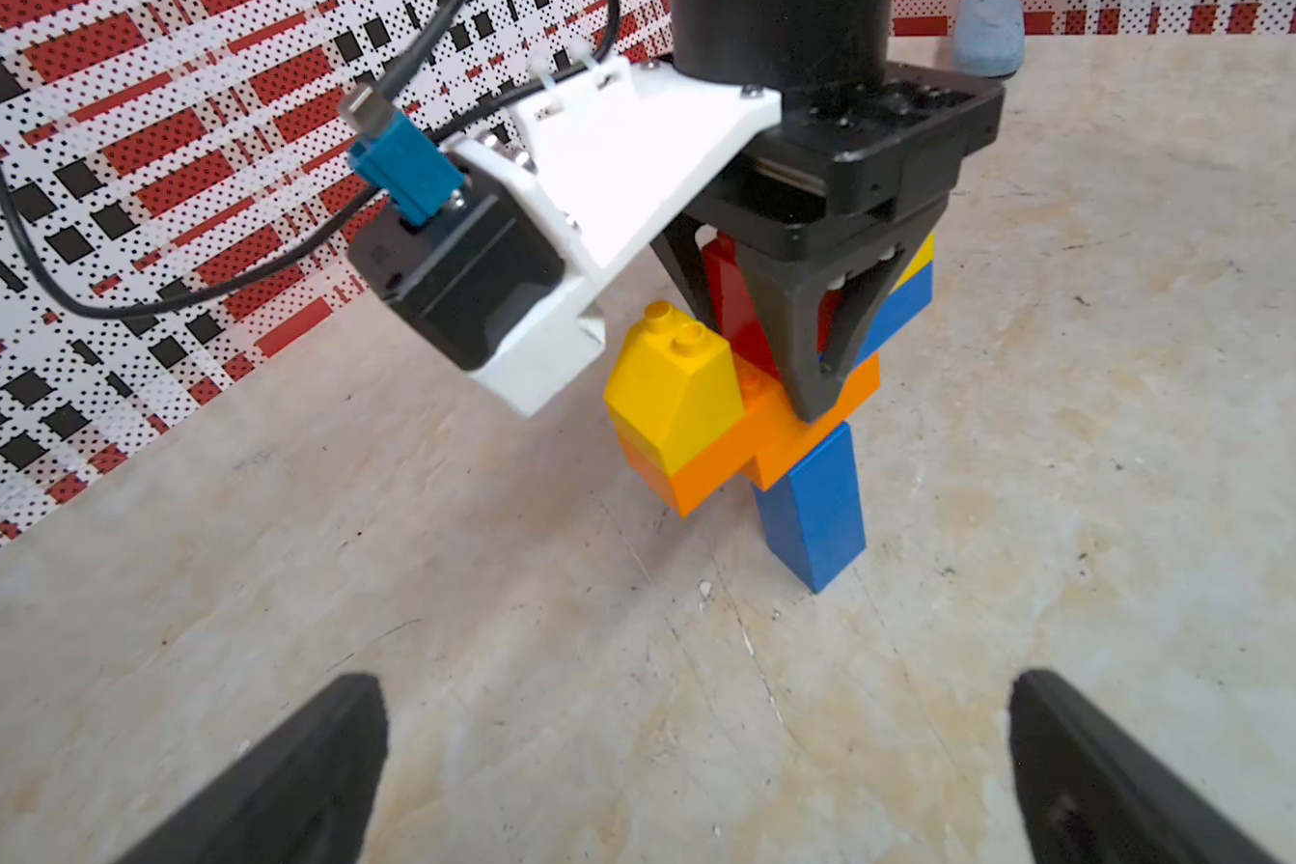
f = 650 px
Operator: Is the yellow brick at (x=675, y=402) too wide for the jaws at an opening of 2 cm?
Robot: Yes
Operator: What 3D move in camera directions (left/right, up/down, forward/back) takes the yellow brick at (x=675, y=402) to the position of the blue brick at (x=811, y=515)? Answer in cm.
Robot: Right: 5.1 cm, down: 4.8 cm, forward: 7.1 cm
